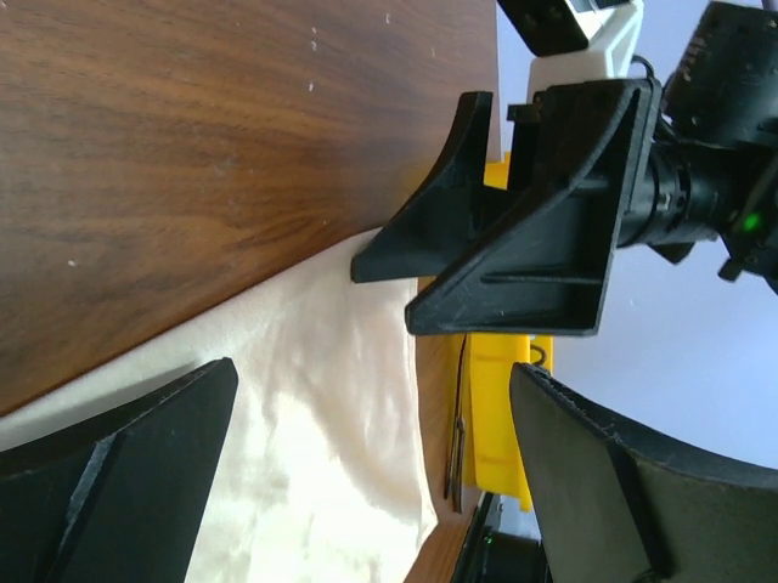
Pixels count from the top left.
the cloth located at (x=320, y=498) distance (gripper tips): 11.3 cm
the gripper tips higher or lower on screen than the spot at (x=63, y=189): lower
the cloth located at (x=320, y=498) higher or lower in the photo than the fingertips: lower
